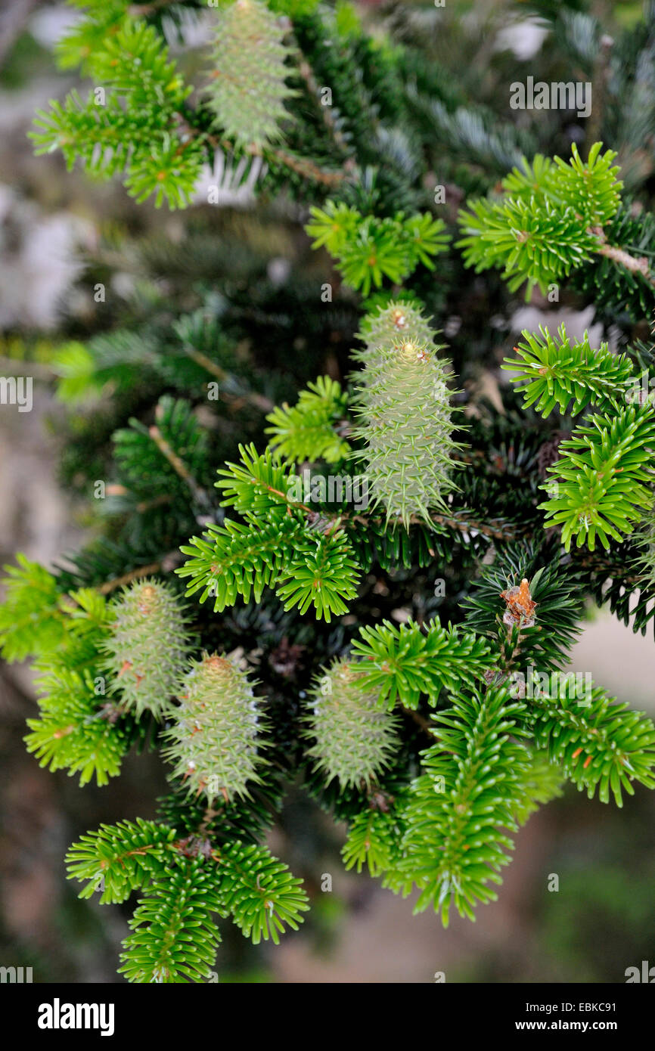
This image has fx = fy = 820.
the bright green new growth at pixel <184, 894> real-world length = 4.0 inches
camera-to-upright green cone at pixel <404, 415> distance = 13.0 inches
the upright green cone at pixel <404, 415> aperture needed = 1.4 inches
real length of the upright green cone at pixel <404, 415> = 3.6 inches
